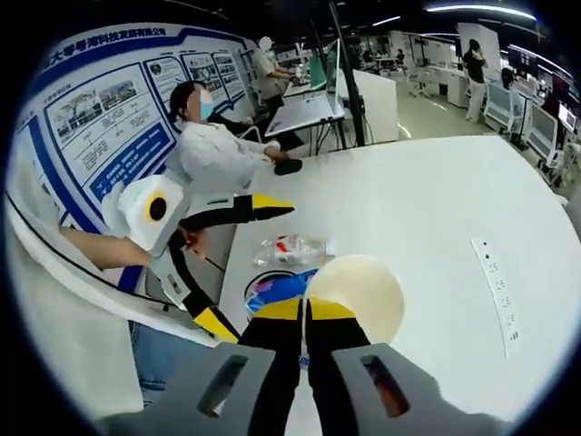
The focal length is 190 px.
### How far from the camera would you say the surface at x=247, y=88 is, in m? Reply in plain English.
The distance from the camera to the surface at x=247, y=88 is 4.260m.

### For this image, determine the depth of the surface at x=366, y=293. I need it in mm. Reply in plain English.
From where the picture was taken, the surface at x=366, y=293 is about 111mm away.

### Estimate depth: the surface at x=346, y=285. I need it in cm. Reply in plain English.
Seen from the camera, the surface at x=346, y=285 lies at a depth of 11.5cm.

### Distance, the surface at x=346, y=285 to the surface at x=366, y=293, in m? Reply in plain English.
The Euclidean distance from the surface at x=346, y=285 to the surface at x=366, y=293 measures 0.015m.

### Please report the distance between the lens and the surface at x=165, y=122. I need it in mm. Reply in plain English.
Along the camera's viewing axis, the surface at x=165, y=122 is 1579mm out.

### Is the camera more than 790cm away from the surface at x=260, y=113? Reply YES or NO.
NO

